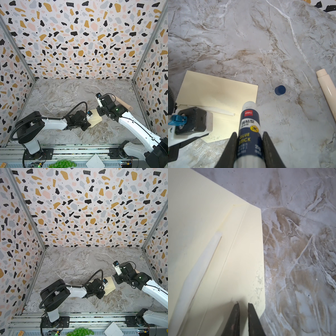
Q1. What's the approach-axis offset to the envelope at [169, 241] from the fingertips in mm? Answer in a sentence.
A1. The approach-axis offset between the TCP and the envelope at [169, 241] is 25 millimeters.

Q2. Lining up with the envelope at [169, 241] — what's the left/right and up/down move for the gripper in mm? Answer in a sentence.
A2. The horizontal and vertical correction to target the envelope at [169, 241] is 69 millimeters to the left and 60 millimeters up.

